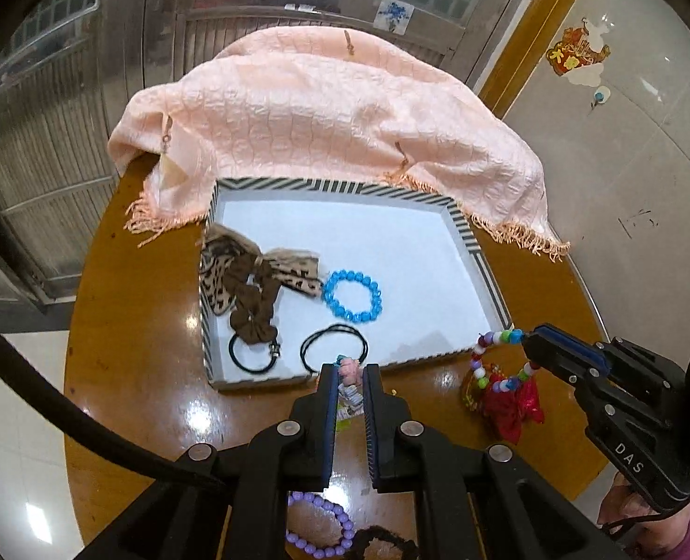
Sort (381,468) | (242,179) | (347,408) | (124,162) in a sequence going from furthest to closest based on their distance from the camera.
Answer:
(124,162) → (242,179) → (347,408) → (381,468)

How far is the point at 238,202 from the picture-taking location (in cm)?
32.4

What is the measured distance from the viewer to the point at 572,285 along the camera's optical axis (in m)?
0.462

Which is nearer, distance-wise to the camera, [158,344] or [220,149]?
[158,344]

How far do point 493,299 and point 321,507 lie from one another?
1.001 ft

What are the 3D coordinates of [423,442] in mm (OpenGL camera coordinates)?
(21, -44, -66)

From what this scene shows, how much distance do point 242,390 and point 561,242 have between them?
70.3 centimetres

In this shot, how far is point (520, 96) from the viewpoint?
56.6 cm

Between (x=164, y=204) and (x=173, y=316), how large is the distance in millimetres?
136

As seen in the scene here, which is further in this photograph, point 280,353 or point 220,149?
point 220,149

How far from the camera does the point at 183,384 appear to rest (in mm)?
212

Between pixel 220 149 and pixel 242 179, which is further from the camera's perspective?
pixel 220 149

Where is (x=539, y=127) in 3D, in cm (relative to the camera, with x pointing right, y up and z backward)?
(49.3, 40.6, -53.7)

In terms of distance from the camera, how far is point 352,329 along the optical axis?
27.7cm

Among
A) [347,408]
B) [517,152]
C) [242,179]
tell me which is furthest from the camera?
[517,152]

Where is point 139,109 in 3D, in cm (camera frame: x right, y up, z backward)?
(-24.9, 21.2, -23.5)

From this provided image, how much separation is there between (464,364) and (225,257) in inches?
10.90

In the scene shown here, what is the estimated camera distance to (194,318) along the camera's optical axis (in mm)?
247

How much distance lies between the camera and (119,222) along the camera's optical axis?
27.7 cm

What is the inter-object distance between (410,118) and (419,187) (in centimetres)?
12.0

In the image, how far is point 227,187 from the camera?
30.4cm

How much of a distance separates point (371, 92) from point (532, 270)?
41.1cm

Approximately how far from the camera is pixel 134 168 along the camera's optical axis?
330mm
